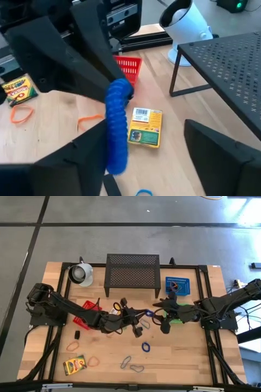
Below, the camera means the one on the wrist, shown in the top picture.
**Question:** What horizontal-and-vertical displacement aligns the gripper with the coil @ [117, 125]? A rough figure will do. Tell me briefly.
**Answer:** 2 centimetres to the left and 1 centimetre up to line up with the coil @ [117, 125].

